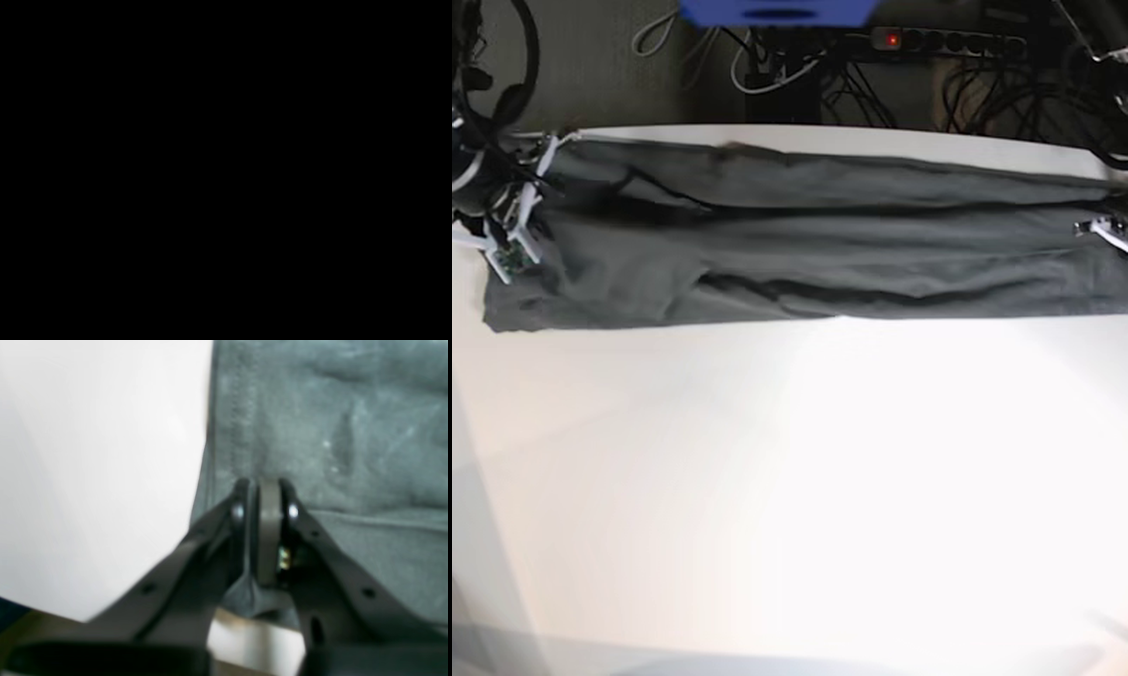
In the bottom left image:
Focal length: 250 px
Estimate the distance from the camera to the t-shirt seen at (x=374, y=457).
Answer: Approximately 11.5 cm.
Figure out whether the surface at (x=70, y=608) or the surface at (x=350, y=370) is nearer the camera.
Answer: It looks like the surface at (x=350, y=370) is nearer.
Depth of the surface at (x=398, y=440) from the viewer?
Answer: 11.3 cm, roughly.
